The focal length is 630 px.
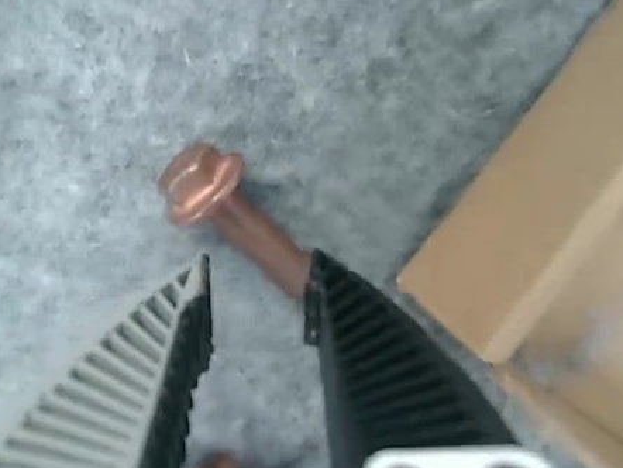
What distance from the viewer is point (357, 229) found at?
0.480 feet

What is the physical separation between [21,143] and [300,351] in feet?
0.25

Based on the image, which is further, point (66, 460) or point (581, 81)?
point (581, 81)

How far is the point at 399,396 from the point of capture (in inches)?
3.55

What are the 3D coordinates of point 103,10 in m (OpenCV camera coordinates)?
(-0.042, -0.045, 0.126)

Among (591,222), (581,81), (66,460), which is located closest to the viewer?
(66,460)

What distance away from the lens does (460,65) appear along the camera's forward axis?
0.14m

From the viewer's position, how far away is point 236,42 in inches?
5.18

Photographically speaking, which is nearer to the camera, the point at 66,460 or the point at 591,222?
the point at 66,460

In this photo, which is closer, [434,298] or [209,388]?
[434,298]

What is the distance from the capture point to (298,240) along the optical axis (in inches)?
5.68

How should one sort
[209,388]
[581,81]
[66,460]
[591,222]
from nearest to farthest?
[66,460]
[591,222]
[581,81]
[209,388]

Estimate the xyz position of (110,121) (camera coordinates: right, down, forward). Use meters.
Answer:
(-0.042, -0.024, 0.131)

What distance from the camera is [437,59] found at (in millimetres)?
140

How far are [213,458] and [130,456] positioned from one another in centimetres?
7.5

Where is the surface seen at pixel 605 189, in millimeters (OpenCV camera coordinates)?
(48, -7, 106)

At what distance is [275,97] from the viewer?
13.6 cm

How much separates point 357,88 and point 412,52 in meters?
0.01

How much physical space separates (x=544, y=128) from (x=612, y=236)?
0.147 ft

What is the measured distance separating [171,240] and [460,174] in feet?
0.22

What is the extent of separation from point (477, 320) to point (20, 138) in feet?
0.32

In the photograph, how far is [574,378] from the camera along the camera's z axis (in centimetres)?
16.6

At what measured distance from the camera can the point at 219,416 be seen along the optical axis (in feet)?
0.50
